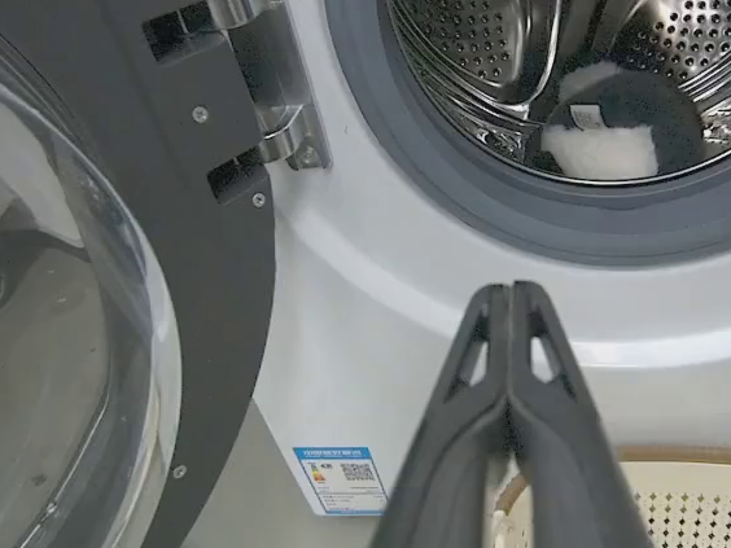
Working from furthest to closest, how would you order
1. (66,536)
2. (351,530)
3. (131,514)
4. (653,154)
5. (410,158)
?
1. (351,530)
2. (653,154)
3. (410,158)
4. (66,536)
5. (131,514)

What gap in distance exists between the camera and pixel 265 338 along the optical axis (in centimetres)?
39.7

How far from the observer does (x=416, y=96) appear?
39.1cm

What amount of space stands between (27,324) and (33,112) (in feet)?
0.345

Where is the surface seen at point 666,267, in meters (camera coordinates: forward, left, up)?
(0.401, -0.201, 0.004)

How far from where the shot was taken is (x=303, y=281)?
0.453 meters

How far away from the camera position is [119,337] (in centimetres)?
31.5

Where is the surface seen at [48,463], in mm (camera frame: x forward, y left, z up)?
(344, 150, -91)

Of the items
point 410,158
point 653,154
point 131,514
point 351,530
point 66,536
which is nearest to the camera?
point 131,514

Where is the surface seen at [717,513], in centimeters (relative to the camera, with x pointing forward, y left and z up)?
(47.9, -28.4, -20.0)

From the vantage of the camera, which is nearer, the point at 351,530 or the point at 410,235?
the point at 410,235

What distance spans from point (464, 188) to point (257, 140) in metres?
0.128

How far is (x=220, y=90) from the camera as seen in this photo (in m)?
0.329

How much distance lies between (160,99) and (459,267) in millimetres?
217

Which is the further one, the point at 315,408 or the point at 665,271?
the point at 315,408

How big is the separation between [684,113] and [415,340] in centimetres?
28.3

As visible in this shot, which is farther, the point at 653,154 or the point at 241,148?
the point at 653,154

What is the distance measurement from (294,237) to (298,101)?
9.1cm

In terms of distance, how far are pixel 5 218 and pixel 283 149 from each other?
139 mm

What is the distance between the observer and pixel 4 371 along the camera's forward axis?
12.81 inches

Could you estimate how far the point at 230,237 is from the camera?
1.171ft

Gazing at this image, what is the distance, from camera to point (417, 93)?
1.295 ft

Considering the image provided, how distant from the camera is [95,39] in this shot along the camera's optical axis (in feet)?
0.925
